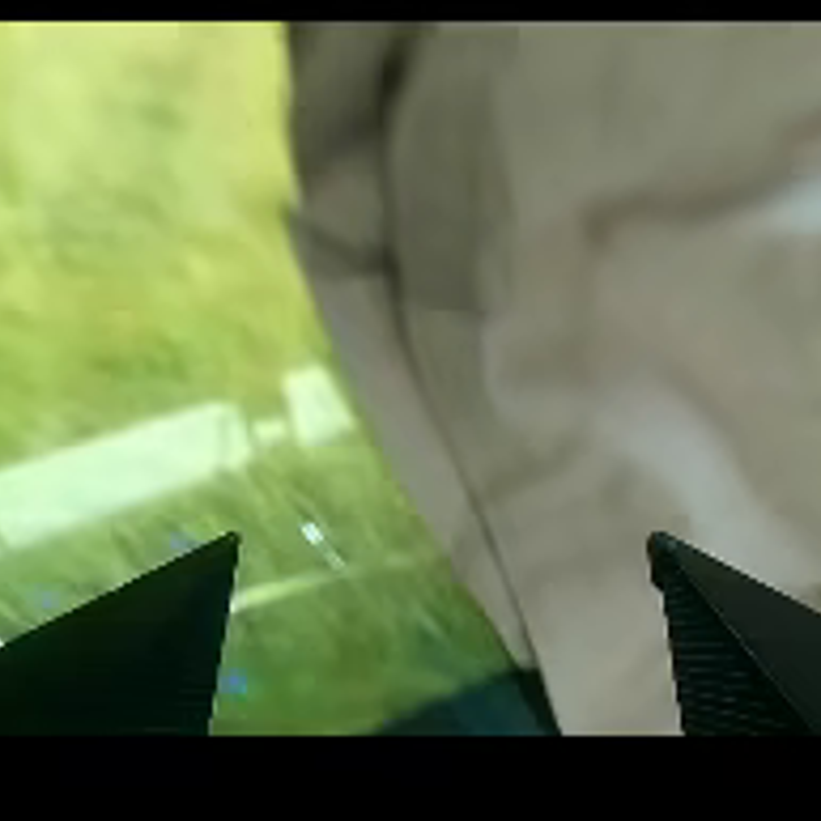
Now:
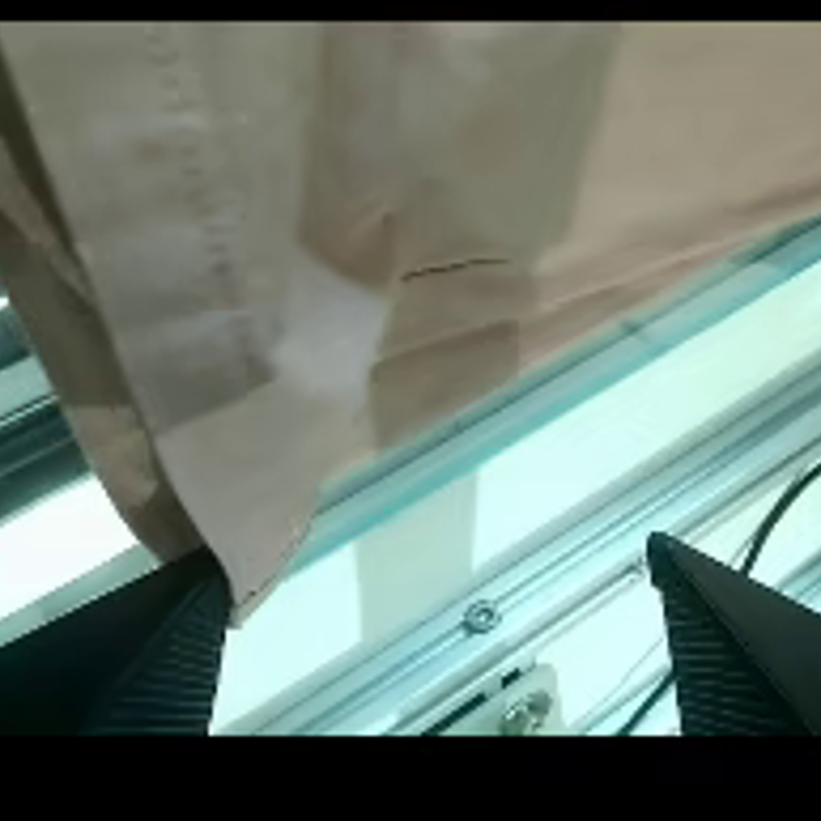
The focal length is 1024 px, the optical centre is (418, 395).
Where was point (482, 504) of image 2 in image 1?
out of view
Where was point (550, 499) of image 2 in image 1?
out of view
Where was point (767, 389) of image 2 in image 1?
out of view
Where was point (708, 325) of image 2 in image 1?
out of view
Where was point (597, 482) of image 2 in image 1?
out of view
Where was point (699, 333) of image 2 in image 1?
out of view
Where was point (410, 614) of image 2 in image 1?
out of view
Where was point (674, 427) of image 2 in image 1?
out of view
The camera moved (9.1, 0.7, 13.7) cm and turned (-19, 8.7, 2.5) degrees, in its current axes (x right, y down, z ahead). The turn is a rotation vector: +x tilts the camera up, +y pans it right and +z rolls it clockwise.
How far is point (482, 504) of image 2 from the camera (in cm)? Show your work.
In image 1: out of view, so can't triangulate
Depth by eye ≈ 28.5 cm
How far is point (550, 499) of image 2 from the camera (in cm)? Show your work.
In image 1: out of view, so can't triangulate
Depth by eye ≈ 30.0 cm
